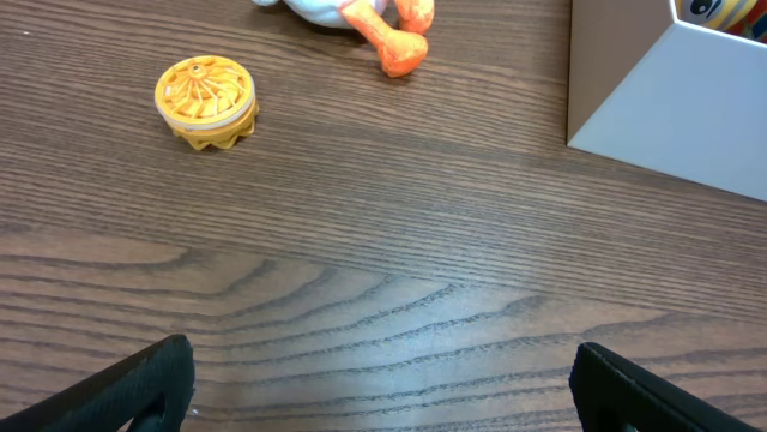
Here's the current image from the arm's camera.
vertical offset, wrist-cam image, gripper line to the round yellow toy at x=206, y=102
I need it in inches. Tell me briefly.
Jog 1.5 in up.
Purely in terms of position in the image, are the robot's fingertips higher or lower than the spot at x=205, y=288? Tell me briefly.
The robot's fingertips are lower in the image.
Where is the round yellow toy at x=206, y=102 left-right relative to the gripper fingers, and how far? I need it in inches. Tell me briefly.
Something like 3.6 in to the left.
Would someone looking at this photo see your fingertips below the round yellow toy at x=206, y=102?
Yes.
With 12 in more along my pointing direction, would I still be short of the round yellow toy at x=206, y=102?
No
